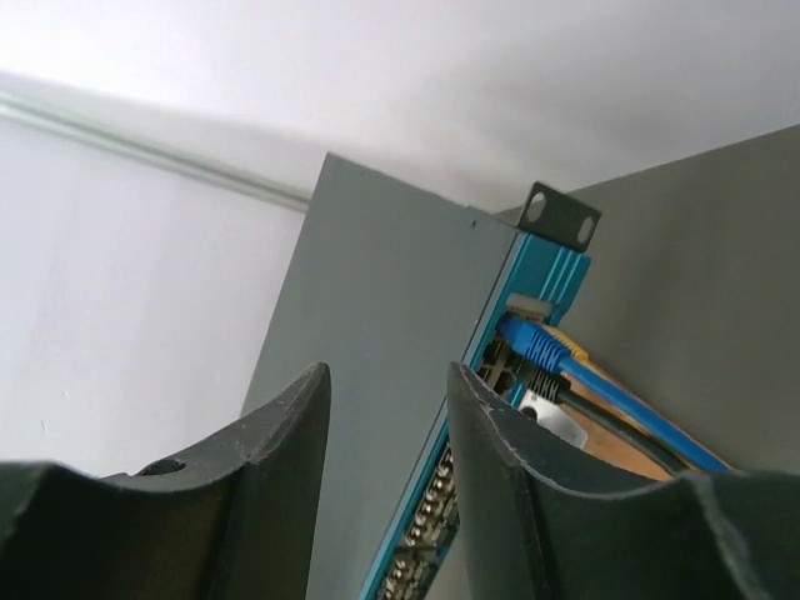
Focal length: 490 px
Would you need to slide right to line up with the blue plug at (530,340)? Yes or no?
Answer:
yes
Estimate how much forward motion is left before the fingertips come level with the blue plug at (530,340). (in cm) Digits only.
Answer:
3.7
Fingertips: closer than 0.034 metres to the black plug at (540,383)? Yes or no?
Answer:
no
